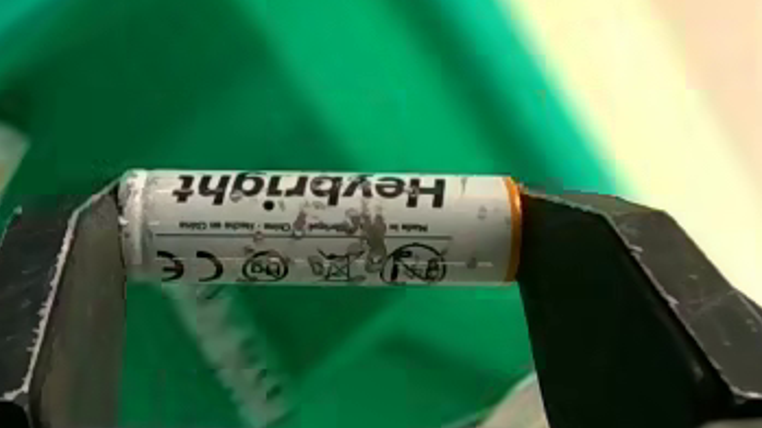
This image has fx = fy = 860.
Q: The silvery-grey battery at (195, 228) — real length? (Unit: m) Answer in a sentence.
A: Tip to tip, the silvery-grey battery at (195, 228) measures about 0.047 meters.
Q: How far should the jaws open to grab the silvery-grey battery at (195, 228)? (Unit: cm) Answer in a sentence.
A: The silvery-grey battery at (195, 228) has a width of 1.4 centimeters.
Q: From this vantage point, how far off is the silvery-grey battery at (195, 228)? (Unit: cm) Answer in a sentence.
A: Along the camera's viewing axis, the silvery-grey battery at (195, 228) is 10.3 centimeters out.
